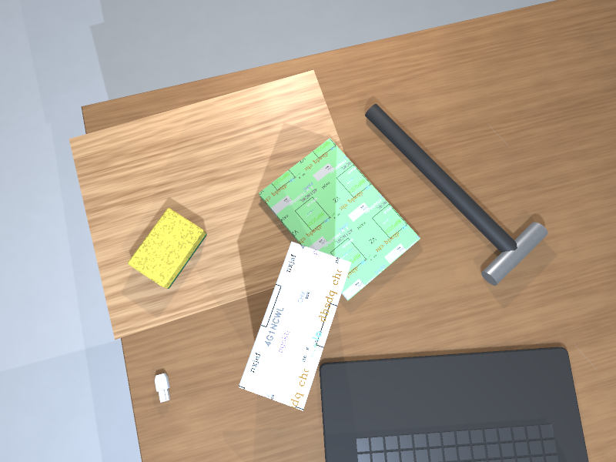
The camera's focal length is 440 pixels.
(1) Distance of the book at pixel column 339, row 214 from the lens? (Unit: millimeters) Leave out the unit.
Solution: 642
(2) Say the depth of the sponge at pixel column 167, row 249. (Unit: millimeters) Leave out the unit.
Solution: 609
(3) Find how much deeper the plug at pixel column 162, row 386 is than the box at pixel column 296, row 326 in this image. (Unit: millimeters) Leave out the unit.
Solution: 178
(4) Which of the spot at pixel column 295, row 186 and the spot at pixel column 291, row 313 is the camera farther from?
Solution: spot at pixel column 295, row 186
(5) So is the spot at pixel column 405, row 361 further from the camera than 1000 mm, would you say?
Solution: No.
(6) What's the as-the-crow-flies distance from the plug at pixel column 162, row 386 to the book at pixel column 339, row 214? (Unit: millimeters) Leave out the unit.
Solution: 340
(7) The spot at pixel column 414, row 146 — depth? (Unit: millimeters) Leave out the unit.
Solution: 656
